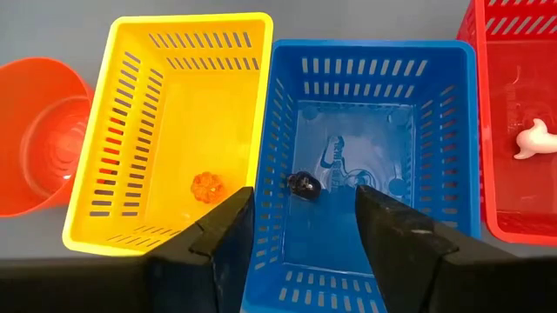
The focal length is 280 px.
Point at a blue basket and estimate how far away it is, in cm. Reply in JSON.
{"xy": [372, 109], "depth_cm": 20.9}
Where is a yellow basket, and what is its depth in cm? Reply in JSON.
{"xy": [175, 126], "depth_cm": 23.2}
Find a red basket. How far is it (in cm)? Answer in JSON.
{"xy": [509, 26], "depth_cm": 18.8}
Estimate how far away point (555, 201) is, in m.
0.176
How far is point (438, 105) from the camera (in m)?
0.173
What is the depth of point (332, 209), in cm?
19.8
